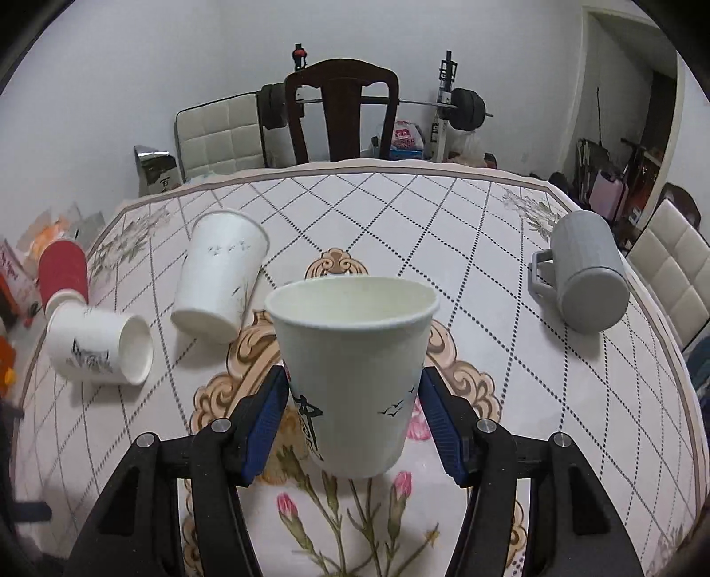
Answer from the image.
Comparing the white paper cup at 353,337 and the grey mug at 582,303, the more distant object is the grey mug.
